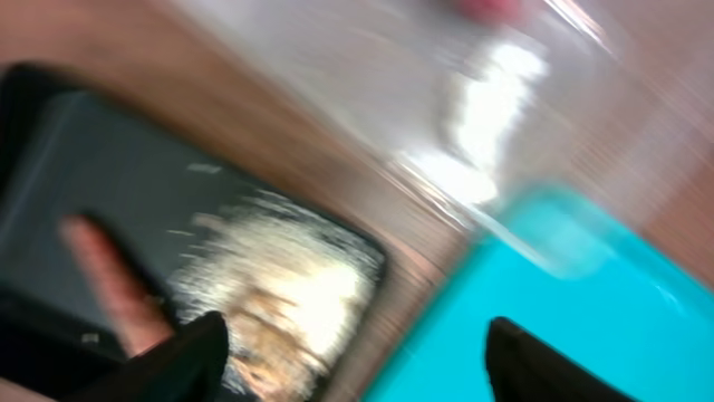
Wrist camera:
Operator: How much lateral travel brings the tool tip in line with the black tray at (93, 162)? Answer in a sentence.
Robot: The left-right offset of the black tray with respect to the end effector is 7.2 inches left.
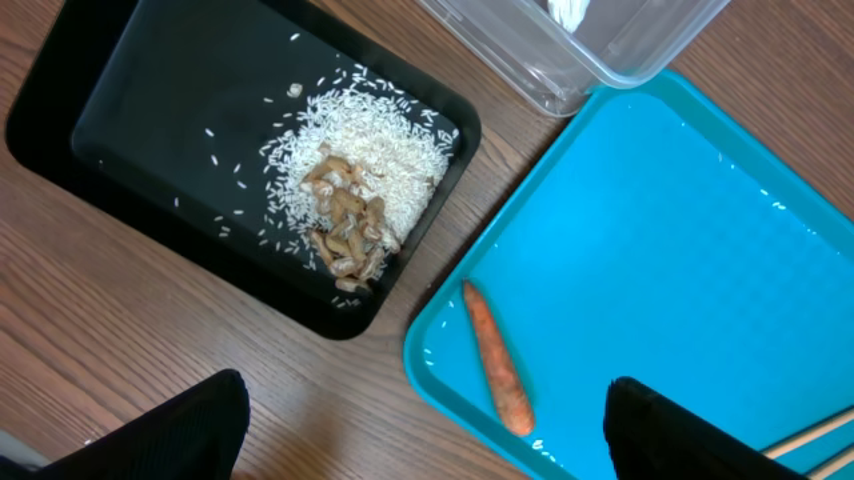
Operator: How much lateral travel brings the tool tip in line with the carrot? Answer in a sentence.
Robot: The left-right offset of the carrot with respect to the end effector is 2.2 inches right.
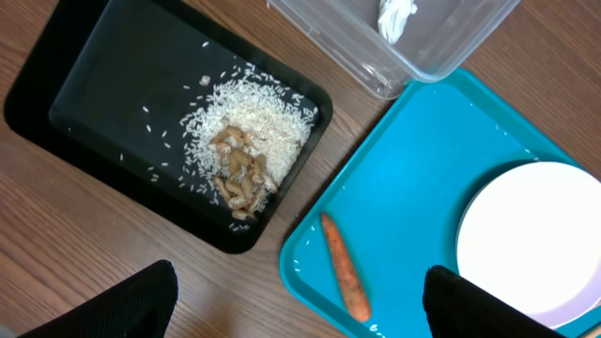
Operator: How much lateral travel brings the tool tip in line with the teal tray at (452, 137)? Answer in a sentence.
Robot: The left-right offset of the teal tray at (452, 137) with respect to the end effector is 6.6 inches right.
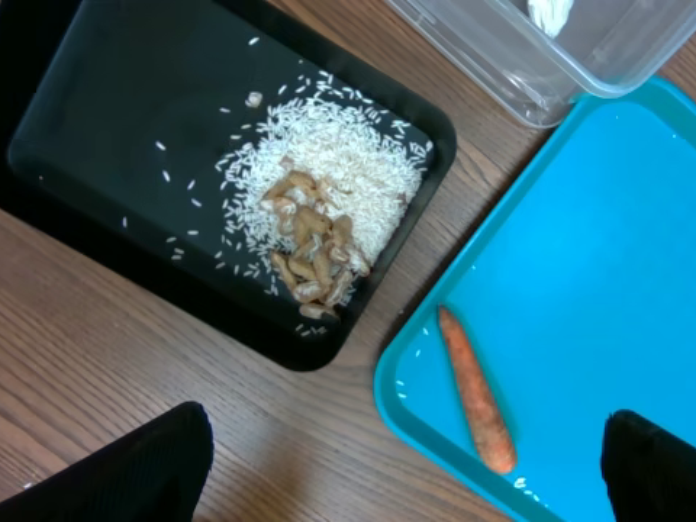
Operator: How much lateral travel brings the tool tip in line with the teal tray at (654, 284)? Answer in a sentence.
Robot: The left-right offset of the teal tray at (654, 284) with respect to the end effector is 7.0 inches right.
